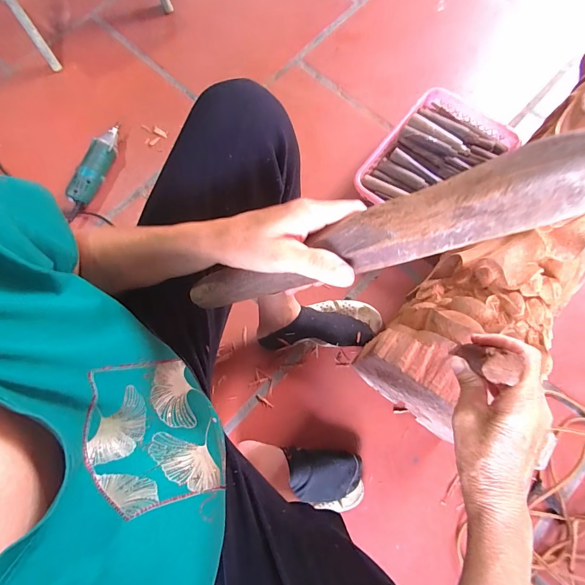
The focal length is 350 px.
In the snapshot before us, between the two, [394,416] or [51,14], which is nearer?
[394,416]

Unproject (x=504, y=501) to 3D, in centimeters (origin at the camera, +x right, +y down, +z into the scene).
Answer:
(15.5, 15.2, 25.5)

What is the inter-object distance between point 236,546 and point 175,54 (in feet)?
3.68

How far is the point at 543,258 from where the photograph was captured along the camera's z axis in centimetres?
49.3

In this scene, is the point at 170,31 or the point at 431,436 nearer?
the point at 431,436

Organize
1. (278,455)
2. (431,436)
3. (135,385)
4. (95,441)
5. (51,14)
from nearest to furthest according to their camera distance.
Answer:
(95,441)
(135,385)
(278,455)
(431,436)
(51,14)

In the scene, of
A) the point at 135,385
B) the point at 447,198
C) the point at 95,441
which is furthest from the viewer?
the point at 135,385

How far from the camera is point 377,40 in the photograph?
0.89 m

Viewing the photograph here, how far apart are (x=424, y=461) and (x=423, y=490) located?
0.155 ft

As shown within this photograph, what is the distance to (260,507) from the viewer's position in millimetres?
382

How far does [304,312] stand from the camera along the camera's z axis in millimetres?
641

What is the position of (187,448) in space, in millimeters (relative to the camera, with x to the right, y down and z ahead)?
(-89, 132, 296)

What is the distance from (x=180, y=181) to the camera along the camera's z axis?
1.271ft

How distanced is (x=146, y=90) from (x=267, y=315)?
0.65 metres

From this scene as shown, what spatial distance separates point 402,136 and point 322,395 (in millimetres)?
560

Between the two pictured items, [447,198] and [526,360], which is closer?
[447,198]

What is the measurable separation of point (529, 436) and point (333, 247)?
20.2 cm

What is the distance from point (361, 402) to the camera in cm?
67.4

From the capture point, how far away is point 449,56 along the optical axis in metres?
0.90

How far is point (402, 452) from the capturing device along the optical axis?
2.126 feet

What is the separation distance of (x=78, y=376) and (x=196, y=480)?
120 millimetres

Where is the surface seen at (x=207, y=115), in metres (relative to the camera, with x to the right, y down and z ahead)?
(-0.085, -0.178, 0.351)

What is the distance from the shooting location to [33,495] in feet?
0.66
